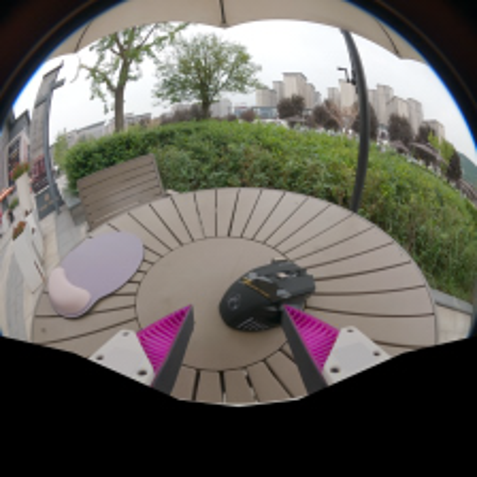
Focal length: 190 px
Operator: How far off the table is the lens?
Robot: 20.4 cm.
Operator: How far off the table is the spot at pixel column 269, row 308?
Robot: 3.4 cm.
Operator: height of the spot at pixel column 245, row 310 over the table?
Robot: 3.0 cm.
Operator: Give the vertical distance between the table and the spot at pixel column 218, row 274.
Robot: 0.0 cm.
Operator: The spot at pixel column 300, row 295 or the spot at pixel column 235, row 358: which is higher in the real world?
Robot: The spot at pixel column 300, row 295.
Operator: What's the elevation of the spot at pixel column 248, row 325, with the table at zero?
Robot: 1.5 cm.
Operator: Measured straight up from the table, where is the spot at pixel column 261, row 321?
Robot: 2.0 cm.
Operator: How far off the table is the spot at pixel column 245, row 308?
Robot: 3.2 cm.
